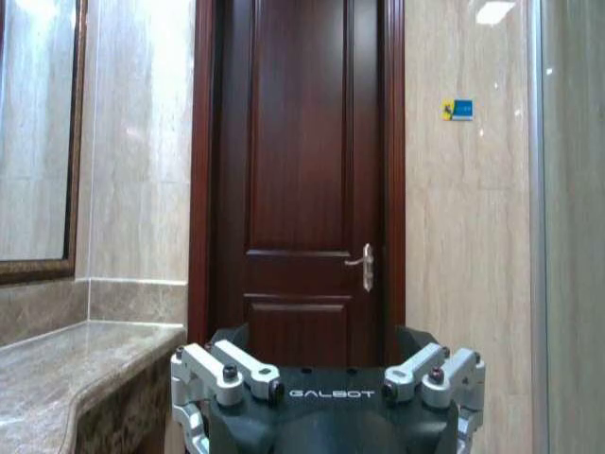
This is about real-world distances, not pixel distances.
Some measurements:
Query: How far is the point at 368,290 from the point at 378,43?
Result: 787 mm
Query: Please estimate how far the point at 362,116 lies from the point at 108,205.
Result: 1038 mm
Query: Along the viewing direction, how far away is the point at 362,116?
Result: 1293 mm
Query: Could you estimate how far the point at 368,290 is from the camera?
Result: 1249 mm
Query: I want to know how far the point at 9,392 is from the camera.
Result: 573 mm
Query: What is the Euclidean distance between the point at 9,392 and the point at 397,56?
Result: 1330 mm
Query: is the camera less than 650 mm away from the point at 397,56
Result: Nope
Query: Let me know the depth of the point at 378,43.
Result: 1299 mm
